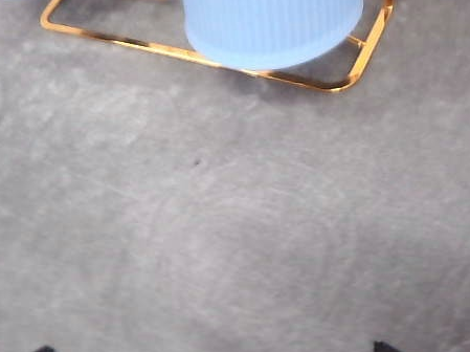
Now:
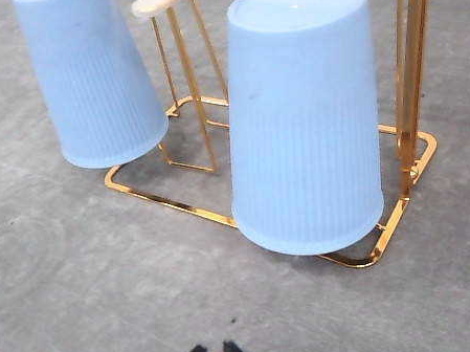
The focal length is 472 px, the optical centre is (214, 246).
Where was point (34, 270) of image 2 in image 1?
out of view
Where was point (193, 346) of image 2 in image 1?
[153, 192]
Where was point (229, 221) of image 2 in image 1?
[188, 54]
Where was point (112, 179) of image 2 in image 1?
[49, 19]
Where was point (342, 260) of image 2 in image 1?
[317, 85]
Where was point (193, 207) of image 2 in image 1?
[144, 42]
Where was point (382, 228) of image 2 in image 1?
[362, 44]
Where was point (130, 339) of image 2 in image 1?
[84, 192]
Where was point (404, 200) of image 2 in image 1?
[387, 9]
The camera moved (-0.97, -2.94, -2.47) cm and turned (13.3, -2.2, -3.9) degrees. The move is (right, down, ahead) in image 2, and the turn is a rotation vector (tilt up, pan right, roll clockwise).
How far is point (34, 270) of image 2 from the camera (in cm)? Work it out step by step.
Same point in image 1: out of view, so can't triangulate
Depth by eye ≈ 34.1 cm
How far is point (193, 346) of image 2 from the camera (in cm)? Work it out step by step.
Same point in image 1: (153, 192)
Lens distortion: small
Corrected for the turn = (153, 192) rotated by (-13.3, 2.2, 3.9) degrees = (171, 299)
Disparity in y = 299 - 346 = -47 px
Pixels from centre = 299 - 246 = 53 px
Depth = (focal length × move down - pixels from centre × move ahead) / disparity = (472 × (-2.94) - 53 × (-2.47)) / (-47) = (-1387.68 - (-130.91)) / (-47) = -1256.77 / (-47) = 26.7 cm
